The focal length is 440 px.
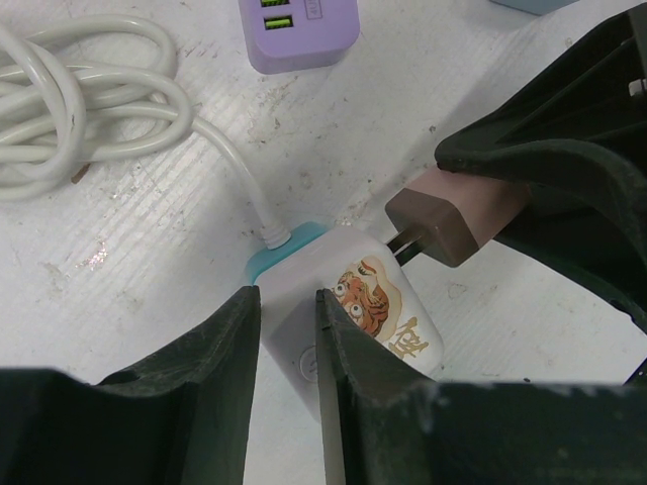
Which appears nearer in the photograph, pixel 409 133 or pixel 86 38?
pixel 86 38

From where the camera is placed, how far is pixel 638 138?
0.11 meters

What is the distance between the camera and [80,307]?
0.717ft

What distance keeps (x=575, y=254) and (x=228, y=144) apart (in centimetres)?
15.6

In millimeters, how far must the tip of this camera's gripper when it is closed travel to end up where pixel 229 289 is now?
94

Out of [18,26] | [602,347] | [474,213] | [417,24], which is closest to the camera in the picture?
[474,213]

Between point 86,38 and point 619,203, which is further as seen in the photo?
point 86,38

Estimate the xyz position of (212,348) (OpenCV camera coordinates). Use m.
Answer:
(-0.023, 0.022, 0.089)

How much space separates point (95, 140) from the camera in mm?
205

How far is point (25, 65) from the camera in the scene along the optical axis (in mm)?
160

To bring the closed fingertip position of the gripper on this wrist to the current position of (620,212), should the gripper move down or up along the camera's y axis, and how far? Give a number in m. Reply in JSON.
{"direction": "up", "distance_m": 0.025}

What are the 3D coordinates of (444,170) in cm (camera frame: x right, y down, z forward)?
(5.1, -3.1, 18.9)

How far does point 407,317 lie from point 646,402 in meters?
0.12

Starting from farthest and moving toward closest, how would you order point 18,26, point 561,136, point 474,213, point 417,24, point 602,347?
point 602,347
point 417,24
point 18,26
point 474,213
point 561,136

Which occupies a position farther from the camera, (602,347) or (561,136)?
(602,347)

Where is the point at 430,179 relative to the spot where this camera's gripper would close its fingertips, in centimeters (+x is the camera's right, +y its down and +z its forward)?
(5.8, -4.6, 4.2)

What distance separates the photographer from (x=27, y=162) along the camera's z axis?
0.601 ft

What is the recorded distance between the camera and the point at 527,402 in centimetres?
3.3

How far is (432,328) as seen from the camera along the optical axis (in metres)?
0.16

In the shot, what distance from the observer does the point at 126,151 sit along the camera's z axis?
0.650ft

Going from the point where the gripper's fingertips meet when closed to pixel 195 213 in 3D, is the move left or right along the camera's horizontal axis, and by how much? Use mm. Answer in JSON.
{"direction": "left", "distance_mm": 54}

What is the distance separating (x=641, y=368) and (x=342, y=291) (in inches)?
10.65

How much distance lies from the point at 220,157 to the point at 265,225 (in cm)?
4.2

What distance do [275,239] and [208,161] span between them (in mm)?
53

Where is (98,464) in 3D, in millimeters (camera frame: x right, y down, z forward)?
(-22, 21, 40)

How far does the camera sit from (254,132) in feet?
0.73

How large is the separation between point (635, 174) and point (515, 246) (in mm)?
96
